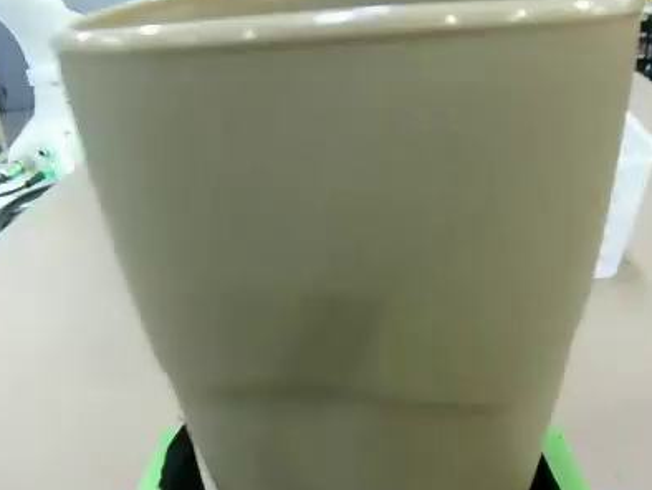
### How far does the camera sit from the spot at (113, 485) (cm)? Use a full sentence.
The spot at (113, 485) appears at a camera distance of 20.1 centimetres.

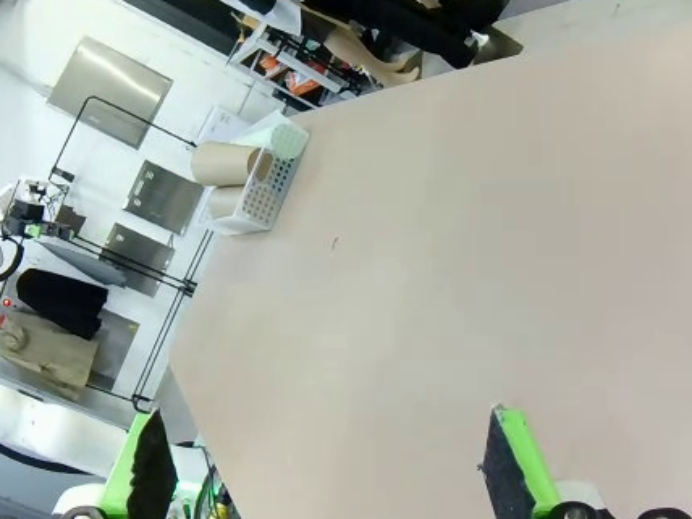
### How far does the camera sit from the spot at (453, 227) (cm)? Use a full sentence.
The spot at (453, 227) appears at a camera distance of 55.0 centimetres.

